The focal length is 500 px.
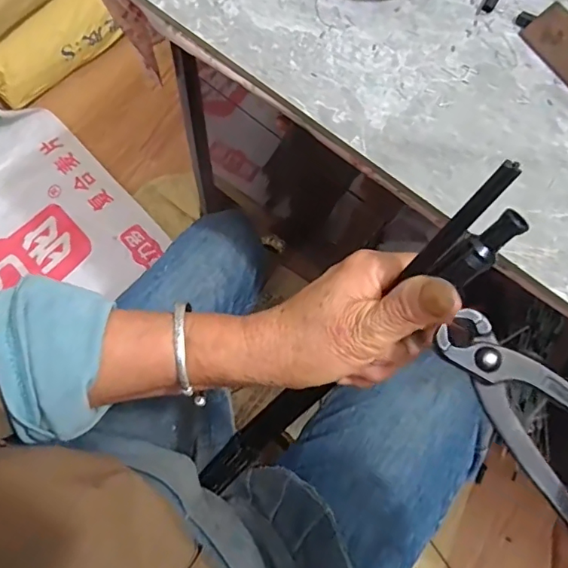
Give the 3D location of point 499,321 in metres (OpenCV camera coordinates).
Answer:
(0.499, 0.079, 1.196)

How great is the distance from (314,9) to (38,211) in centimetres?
94.3

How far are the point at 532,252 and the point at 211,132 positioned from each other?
0.96 metres

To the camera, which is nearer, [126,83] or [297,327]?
[297,327]

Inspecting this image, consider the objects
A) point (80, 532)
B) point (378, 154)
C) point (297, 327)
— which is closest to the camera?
point (80, 532)

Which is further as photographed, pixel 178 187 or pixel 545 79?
pixel 178 187

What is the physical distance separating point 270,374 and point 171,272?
331 millimetres

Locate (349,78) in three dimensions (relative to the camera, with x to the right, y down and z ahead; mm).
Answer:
(54, -171, 397)

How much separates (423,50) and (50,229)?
966mm

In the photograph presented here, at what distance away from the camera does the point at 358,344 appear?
0.849ft

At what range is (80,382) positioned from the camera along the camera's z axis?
0.27m

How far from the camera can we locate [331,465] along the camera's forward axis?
18.80 inches

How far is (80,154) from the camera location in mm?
1167

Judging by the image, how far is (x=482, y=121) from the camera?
1.313 ft

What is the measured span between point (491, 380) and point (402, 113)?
0.772 ft

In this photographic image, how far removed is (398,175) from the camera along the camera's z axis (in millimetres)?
379

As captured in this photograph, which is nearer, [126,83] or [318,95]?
[318,95]

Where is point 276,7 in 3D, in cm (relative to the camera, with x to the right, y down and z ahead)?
(-0.7, -24.0, 40.8)

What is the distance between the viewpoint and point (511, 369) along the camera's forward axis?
249 mm

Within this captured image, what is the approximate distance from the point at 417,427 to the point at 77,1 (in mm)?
1149

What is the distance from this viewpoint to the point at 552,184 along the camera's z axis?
0.39 metres

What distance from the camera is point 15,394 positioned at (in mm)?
270

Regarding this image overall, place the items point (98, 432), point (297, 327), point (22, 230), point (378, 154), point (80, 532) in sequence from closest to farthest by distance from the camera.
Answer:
point (80, 532)
point (297, 327)
point (378, 154)
point (98, 432)
point (22, 230)
